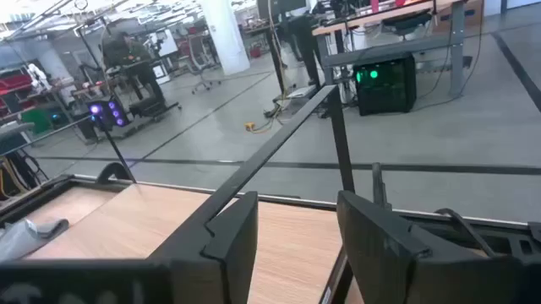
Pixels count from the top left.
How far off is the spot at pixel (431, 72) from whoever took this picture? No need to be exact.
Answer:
Roughly 2.99 meters.
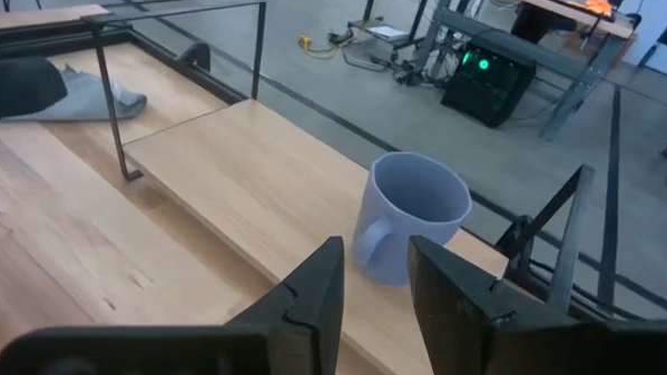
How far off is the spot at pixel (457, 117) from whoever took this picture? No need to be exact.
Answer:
Roughly 2.64 meters.
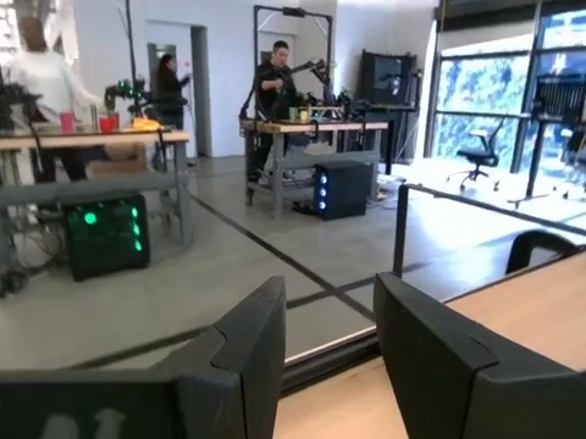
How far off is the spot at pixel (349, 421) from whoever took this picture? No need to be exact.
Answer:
Roughly 0.32 meters.
